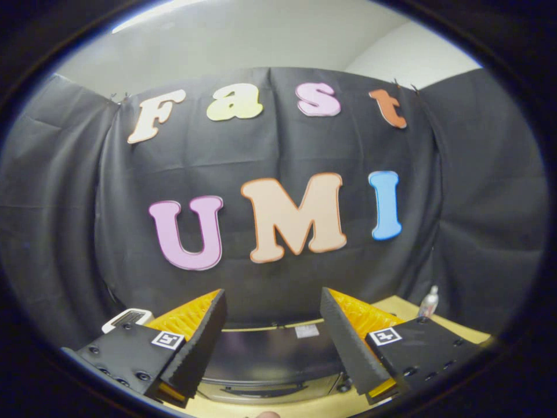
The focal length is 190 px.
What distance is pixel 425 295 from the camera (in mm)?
725

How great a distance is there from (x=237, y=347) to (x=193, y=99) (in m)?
1.133

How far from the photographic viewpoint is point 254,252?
0.656m

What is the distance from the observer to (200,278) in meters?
0.633

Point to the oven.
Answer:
(271, 353)

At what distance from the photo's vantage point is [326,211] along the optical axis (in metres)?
0.687

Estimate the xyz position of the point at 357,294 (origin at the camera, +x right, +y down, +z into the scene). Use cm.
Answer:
(34.7, 42.3, 70.5)

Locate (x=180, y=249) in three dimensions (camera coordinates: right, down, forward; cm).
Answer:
(-36.5, 17.0, 63.1)

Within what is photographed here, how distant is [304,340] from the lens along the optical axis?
1.546 ft

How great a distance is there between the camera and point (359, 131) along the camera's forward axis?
733 mm

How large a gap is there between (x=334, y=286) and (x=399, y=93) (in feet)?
4.370

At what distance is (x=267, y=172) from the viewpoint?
673 mm

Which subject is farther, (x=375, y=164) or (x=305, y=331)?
(x=375, y=164)

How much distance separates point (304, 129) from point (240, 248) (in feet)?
1.910

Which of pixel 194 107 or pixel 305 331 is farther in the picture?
pixel 194 107

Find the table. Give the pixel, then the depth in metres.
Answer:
(400, 306), 0.607 metres

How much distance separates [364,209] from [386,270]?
1.144 ft

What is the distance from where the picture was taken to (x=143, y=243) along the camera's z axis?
62.0 centimetres
